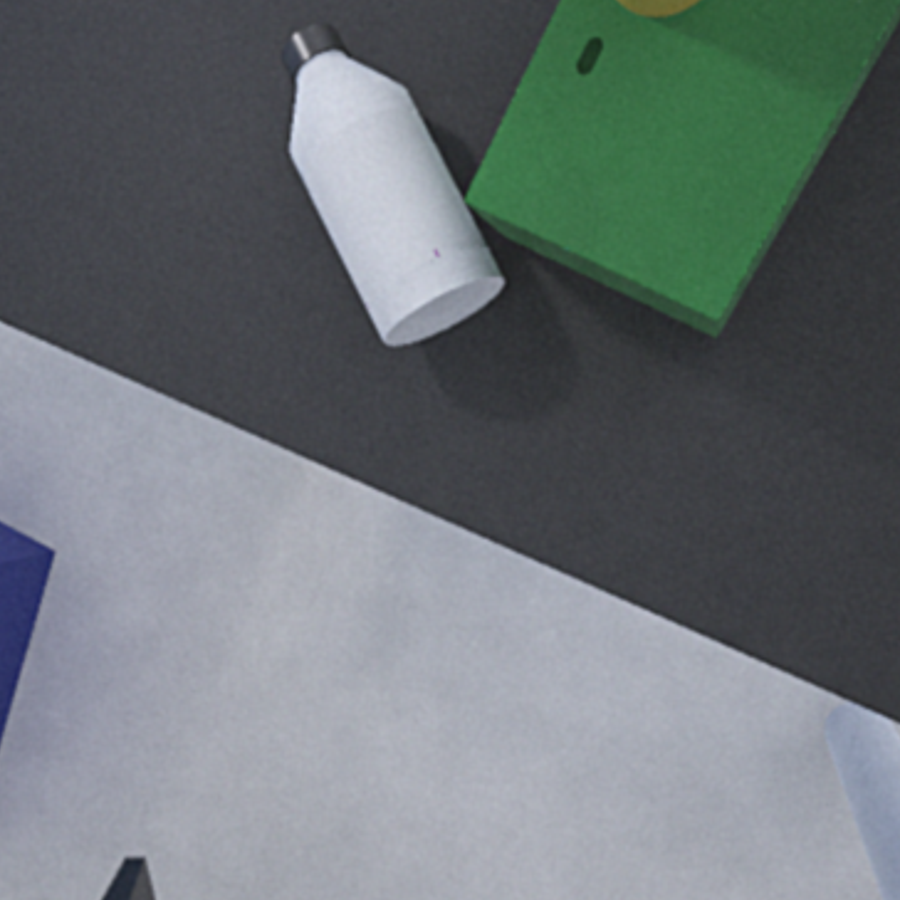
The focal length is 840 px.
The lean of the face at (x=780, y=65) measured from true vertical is 90 degrees.
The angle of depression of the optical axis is 73 degrees.
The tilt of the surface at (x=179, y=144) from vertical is 90 degrees.
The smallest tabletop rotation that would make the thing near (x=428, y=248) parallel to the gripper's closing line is 63 degrees.
